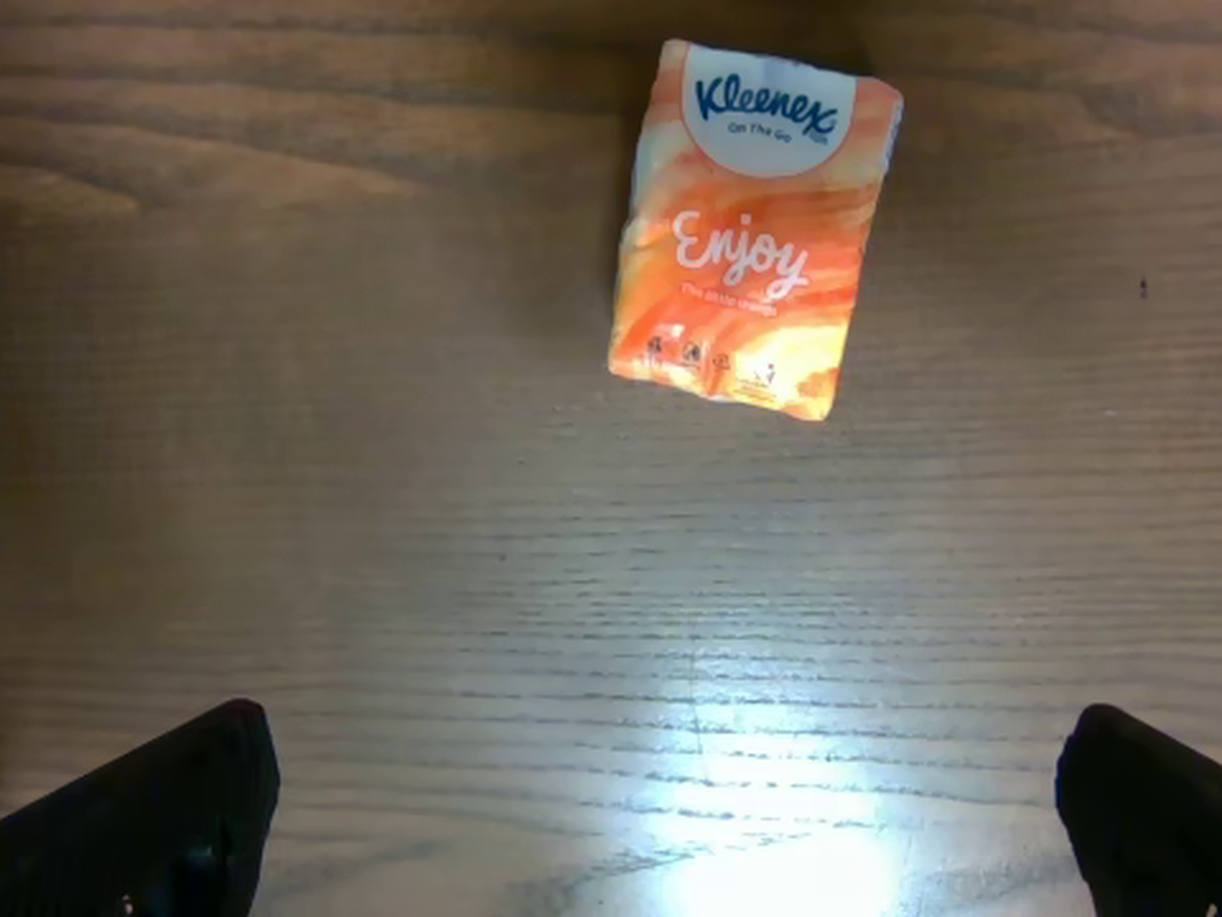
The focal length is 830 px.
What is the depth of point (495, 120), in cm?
20.6
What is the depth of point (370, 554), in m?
0.23
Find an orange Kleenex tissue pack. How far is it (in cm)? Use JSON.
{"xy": [770, 131], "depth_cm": 17.1}
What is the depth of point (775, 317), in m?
0.18
